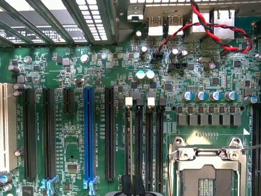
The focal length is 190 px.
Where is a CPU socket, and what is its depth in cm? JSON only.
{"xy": [206, 182], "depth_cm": 18.6}
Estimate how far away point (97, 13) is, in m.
0.12
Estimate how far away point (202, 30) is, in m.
0.16
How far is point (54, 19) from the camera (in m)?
0.13
